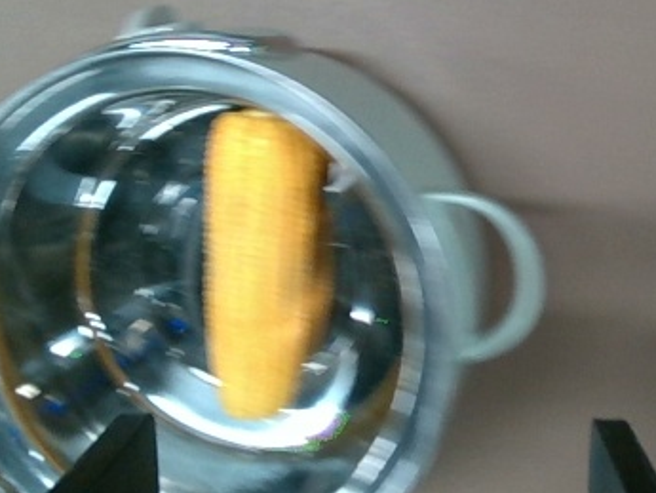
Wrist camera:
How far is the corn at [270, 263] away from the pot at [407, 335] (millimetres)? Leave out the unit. 92
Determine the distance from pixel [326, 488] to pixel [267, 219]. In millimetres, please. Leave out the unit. 123
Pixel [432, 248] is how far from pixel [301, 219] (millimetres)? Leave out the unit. 91
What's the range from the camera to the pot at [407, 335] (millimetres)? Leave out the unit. 299
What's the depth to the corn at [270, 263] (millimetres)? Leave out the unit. 364
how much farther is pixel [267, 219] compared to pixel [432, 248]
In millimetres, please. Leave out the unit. 69
